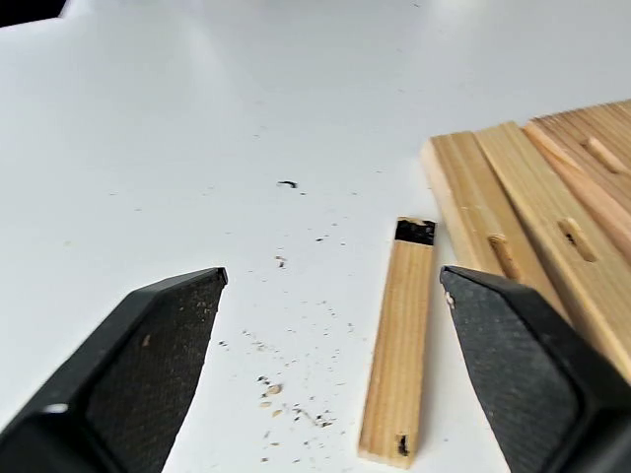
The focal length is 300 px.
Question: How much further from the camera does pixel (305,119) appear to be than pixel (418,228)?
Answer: Around 0.062 meters

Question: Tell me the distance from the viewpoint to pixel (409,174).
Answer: Around 0.221 meters

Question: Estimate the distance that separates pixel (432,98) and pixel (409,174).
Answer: Around 0.101 meters

